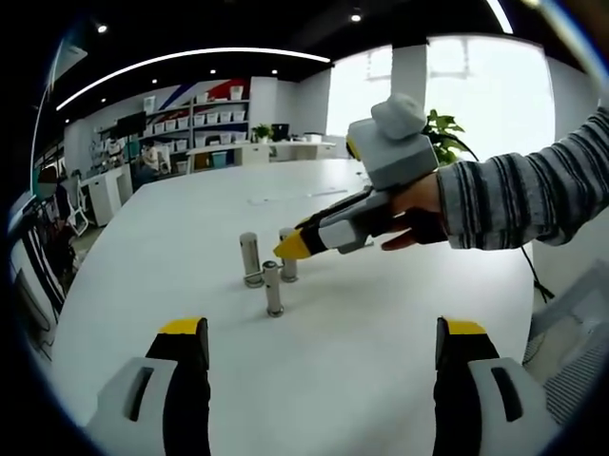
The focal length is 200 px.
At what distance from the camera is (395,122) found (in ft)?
0.424

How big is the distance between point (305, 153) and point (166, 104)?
156.90 inches

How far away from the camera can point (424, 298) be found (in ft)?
0.720

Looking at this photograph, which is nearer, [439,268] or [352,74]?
[439,268]

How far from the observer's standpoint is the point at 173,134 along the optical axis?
3.507m

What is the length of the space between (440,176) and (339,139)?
156.79 inches

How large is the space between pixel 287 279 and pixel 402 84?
3147mm

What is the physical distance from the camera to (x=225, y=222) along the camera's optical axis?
37.5 centimetres

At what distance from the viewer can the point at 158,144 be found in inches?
133.83

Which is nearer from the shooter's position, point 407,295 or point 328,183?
point 407,295

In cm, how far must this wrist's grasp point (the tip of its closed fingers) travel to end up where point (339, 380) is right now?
6.8

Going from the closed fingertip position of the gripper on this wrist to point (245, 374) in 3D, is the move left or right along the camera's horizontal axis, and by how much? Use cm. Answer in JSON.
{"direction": "left", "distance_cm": 6.3}

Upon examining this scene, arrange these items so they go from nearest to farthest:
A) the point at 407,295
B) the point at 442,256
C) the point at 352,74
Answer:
the point at 407,295
the point at 442,256
the point at 352,74

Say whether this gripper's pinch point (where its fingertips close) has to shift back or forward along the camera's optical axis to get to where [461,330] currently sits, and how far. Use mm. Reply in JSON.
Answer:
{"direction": "back", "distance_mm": 41}

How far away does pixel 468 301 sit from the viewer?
8.14 inches

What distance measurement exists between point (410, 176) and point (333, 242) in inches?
3.46

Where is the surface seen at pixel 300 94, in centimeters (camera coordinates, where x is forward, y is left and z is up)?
(461.1, 45.7, 382.4)

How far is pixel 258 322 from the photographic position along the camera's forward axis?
0.601ft

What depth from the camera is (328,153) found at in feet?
10.526

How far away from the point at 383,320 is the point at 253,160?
2.802 meters

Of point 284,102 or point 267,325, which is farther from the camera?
point 284,102

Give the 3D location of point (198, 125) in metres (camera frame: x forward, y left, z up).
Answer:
(3.664, 2.794, 2.527)

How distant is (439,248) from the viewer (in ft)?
1.081

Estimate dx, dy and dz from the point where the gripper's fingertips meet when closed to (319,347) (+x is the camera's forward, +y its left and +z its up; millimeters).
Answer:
(48, 1, -47)

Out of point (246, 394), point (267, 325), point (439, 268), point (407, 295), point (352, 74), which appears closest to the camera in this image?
point (246, 394)

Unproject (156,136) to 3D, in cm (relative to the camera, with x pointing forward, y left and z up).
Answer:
(329.1, 387.8, 233.7)

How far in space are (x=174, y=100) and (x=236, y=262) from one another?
5676mm
